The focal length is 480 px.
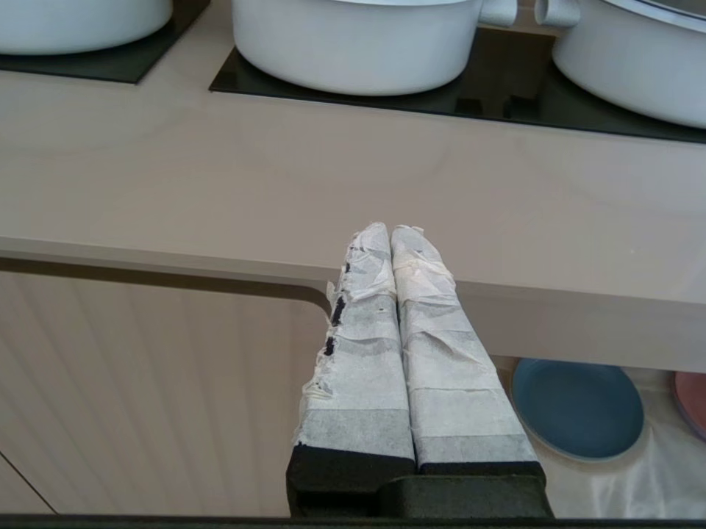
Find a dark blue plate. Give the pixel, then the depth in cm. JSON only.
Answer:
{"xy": [577, 407], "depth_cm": 73.2}

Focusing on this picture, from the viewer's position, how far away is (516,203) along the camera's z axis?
17.46 inches

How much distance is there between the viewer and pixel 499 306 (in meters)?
0.38

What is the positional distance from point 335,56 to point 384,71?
0.188 feet

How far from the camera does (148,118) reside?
49.0 centimetres

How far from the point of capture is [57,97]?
0.50 meters

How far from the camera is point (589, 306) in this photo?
378 millimetres

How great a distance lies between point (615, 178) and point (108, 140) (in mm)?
504

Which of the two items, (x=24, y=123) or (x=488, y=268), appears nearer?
(x=488, y=268)

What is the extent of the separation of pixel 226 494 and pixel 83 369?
0.945ft

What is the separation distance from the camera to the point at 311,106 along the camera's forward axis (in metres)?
0.54

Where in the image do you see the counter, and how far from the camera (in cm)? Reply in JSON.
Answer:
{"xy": [172, 169], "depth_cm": 43.0}

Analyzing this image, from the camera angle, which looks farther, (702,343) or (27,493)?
(27,493)

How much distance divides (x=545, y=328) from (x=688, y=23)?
38.6 cm

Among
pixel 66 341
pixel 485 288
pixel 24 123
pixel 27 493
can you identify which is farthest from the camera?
pixel 27 493

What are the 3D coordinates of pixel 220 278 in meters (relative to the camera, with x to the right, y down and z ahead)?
(-0.103, 0.011, 0.373)

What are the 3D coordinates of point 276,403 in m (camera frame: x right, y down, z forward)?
(-0.075, 0.138, 0.472)

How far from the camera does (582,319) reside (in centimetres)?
38.9

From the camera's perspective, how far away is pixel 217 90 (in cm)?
54.5
